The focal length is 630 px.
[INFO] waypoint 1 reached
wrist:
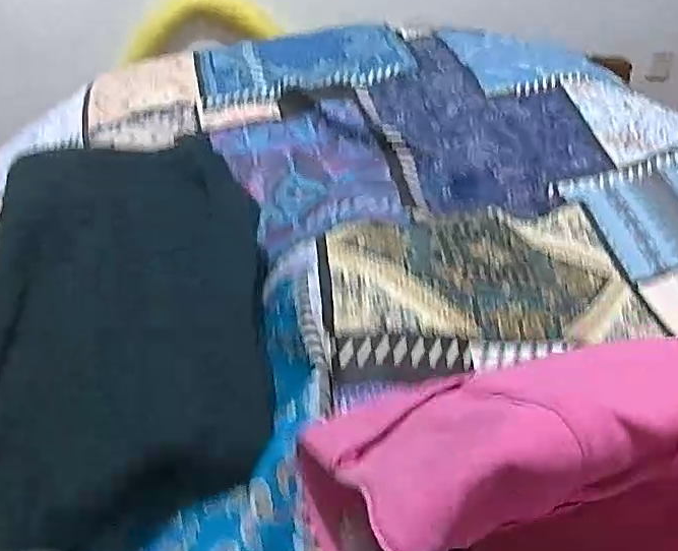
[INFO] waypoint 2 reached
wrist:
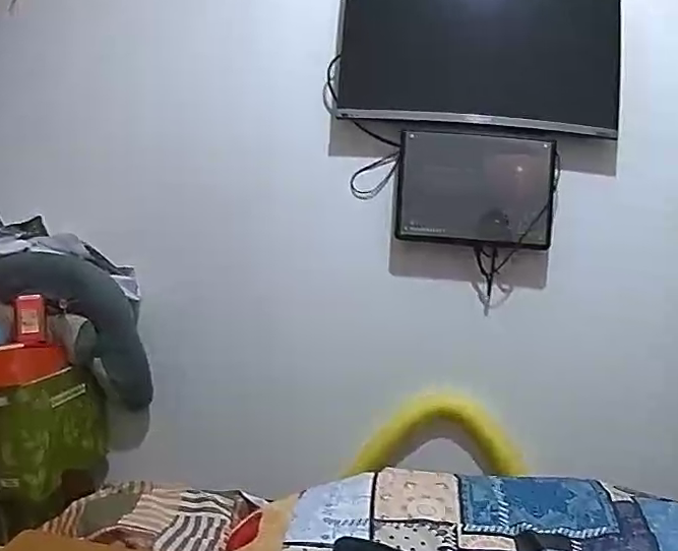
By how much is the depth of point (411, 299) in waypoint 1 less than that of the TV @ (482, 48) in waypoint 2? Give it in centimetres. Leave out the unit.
115.9

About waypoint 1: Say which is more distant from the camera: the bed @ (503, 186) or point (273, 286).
bed @ (503, 186)

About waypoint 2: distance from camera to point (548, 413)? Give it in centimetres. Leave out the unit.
161.3

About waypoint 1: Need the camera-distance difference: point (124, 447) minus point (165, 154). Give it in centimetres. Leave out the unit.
-19.4

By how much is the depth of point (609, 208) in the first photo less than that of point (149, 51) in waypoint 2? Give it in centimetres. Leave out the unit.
124.9

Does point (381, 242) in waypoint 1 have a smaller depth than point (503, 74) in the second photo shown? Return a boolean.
true

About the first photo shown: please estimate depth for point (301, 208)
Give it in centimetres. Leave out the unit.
54.8

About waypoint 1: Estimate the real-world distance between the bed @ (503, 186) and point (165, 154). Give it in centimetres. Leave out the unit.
30.1

